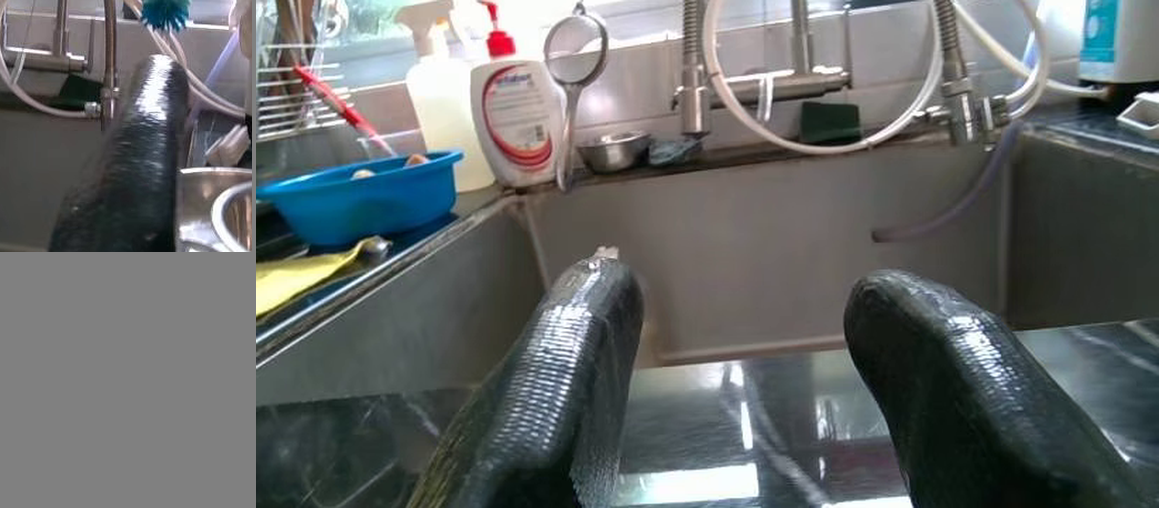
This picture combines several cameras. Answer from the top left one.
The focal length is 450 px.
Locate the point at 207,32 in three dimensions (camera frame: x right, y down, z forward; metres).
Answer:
(0.118, -0.135, 0.628)

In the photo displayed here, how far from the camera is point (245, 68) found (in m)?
0.612

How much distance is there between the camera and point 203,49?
2.059 feet

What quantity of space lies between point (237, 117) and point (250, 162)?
140 mm

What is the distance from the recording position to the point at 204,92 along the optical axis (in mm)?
592

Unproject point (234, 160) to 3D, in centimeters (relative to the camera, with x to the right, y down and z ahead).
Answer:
(10.9, 3.4, 44.4)

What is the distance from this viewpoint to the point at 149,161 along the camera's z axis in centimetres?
6.5

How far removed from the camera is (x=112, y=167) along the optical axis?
0.063 m

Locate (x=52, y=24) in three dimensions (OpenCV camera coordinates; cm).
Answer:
(-11.2, -15.7, 68.9)

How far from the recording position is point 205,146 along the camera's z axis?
0.504m

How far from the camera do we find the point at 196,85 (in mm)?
587

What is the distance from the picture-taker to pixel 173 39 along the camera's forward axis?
0.583 m

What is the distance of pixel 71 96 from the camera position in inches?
26.19
